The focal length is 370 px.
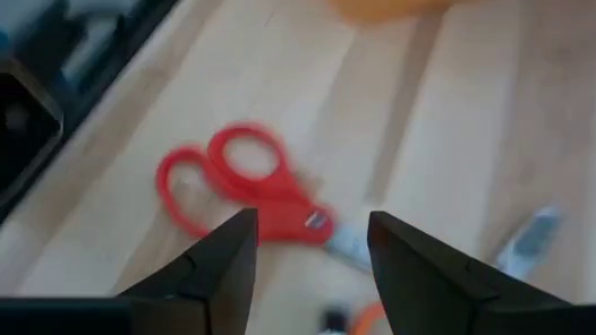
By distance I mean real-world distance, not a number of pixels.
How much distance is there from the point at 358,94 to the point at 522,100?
0.292ft

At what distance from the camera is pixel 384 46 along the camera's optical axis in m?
0.208

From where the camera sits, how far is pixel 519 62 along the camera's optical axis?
0.212 meters

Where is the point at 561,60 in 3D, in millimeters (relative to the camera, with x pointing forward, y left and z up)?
(216, -150, 61)

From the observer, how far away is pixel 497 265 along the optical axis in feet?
0.524

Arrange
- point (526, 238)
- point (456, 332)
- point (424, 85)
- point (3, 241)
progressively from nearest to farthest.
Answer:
point (456, 332) < point (3, 241) < point (526, 238) < point (424, 85)

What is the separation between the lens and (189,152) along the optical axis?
0.165 m

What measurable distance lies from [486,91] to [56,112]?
0.692 ft

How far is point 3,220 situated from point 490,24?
27.0 cm

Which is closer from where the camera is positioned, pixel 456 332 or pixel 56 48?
pixel 456 332

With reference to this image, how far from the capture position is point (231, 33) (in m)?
0.202

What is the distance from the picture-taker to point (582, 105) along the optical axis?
0.666 ft

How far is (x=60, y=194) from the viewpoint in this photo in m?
0.150

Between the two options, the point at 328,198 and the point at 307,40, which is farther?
the point at 307,40

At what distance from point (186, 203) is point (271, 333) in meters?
0.064

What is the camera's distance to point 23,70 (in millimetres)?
133

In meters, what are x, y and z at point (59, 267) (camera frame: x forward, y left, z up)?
(0.139, 0.093, -0.039)

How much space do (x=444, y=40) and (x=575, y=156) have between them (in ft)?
0.295

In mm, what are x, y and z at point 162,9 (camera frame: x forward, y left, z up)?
(206, 78, 91)

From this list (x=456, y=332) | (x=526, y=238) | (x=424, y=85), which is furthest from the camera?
(x=424, y=85)

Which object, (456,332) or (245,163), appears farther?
(245,163)

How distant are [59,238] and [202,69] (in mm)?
103

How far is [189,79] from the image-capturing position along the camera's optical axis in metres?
0.187
